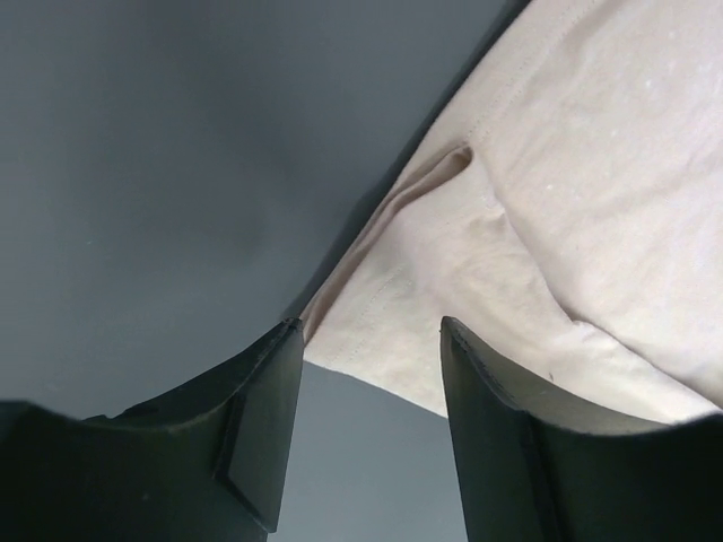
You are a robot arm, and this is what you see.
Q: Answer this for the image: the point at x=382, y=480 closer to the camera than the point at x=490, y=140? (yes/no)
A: No
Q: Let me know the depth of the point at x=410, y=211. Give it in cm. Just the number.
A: 18.0
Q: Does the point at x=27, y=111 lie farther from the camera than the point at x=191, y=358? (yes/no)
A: No
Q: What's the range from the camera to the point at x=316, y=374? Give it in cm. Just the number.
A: 20.3
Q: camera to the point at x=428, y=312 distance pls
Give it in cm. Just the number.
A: 20.5
